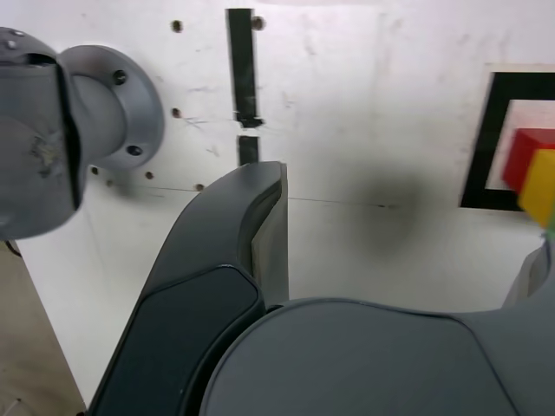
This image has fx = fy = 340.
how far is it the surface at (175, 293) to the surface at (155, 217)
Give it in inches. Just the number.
11.2

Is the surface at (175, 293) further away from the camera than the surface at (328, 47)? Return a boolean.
false

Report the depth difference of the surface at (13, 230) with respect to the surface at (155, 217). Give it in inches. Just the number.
-5.3

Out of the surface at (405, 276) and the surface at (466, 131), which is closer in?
surface at (466, 131)

